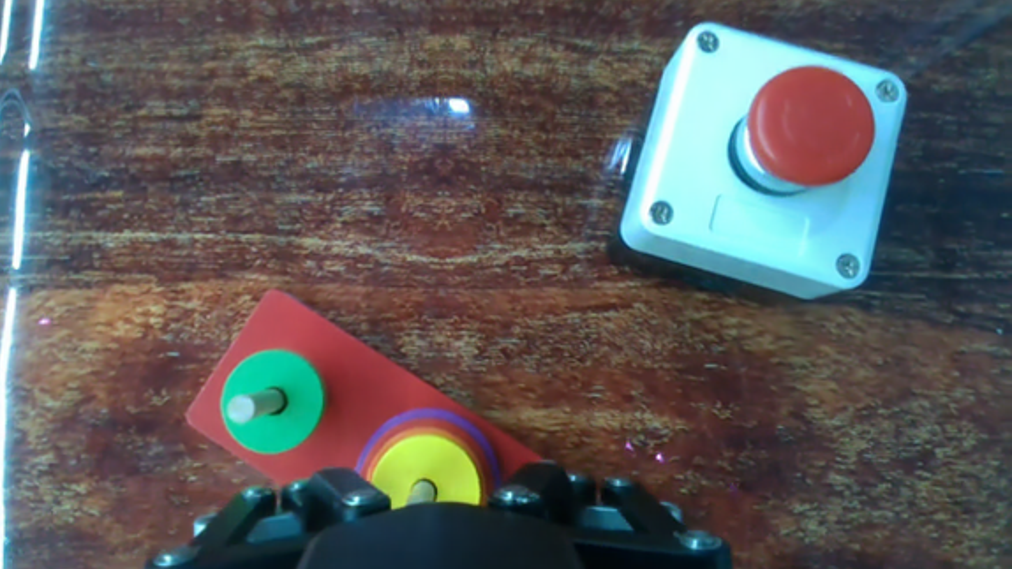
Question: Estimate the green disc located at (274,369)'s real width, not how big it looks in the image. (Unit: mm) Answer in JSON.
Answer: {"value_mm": 33}

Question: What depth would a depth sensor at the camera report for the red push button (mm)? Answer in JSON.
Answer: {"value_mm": 217}

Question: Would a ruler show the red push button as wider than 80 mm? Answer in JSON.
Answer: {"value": false}

